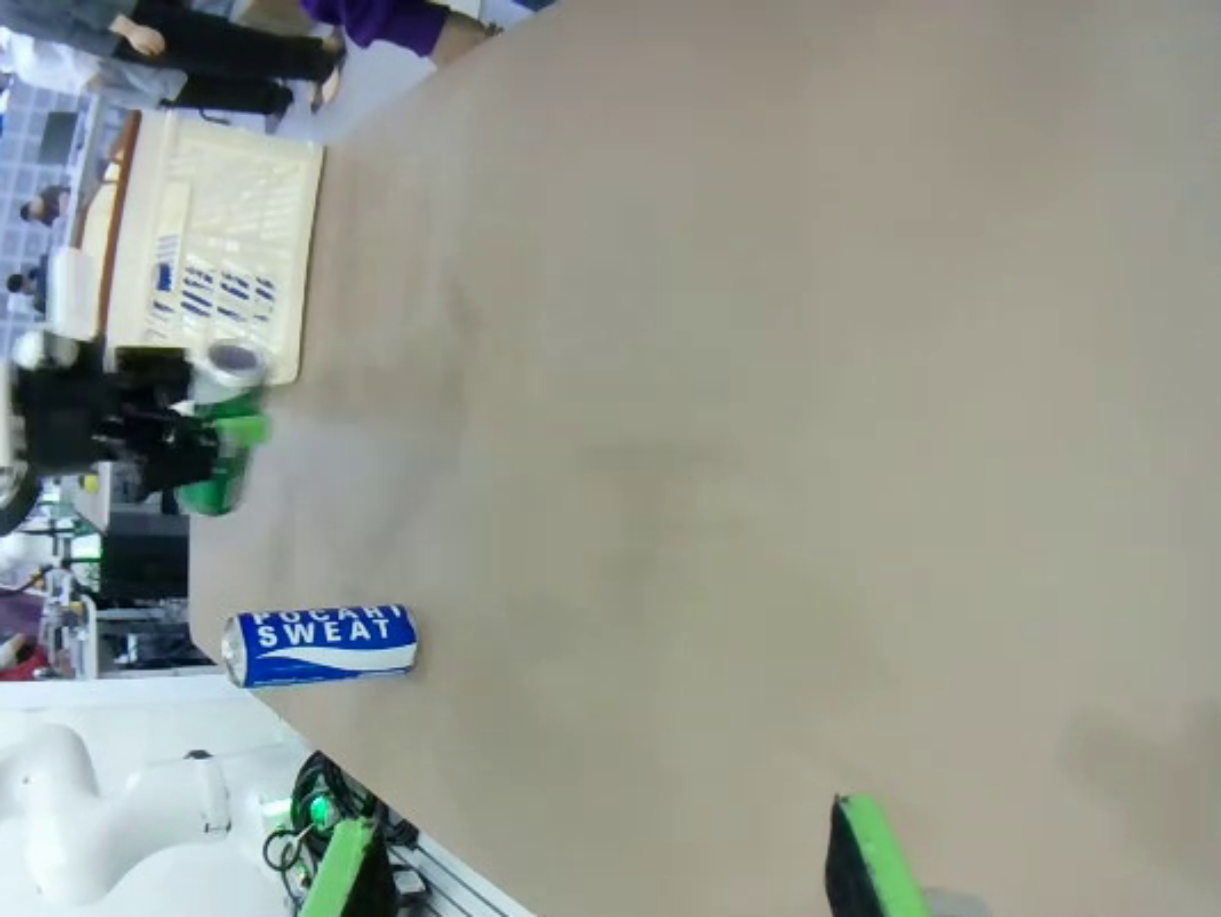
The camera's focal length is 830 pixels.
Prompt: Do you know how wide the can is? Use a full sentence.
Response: Edge to edge, the can spans 0.044 metres.

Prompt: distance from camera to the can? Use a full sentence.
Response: The z-distance from the camera to the can is 0.517 metres.

